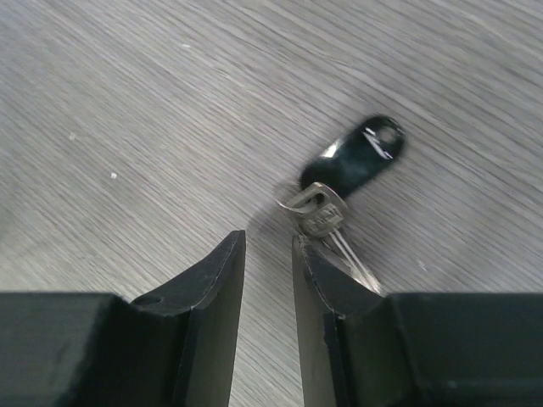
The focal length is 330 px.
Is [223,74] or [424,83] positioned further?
[223,74]

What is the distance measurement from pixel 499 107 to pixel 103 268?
0.681ft

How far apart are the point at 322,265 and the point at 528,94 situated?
0.097 meters

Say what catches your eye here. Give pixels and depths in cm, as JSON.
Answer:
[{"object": "black key", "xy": [363, 153], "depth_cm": 13.7}]

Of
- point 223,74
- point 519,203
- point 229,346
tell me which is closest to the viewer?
point 229,346

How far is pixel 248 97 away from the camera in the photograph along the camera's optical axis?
5.91 inches

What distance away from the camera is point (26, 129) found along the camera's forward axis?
194 millimetres

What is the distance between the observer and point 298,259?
0.118m

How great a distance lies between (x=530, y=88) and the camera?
0.117 meters

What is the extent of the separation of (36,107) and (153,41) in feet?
0.284

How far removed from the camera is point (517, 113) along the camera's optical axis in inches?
4.69

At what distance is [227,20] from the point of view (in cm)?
14.8

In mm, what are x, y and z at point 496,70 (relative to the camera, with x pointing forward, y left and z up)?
(119, -81, 48)

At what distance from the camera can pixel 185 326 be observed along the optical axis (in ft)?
0.171

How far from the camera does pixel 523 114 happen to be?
119 millimetres

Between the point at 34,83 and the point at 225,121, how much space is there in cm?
12.2

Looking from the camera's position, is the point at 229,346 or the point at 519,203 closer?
the point at 229,346

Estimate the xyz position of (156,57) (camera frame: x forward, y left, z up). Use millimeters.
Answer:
(162, 57, 71)
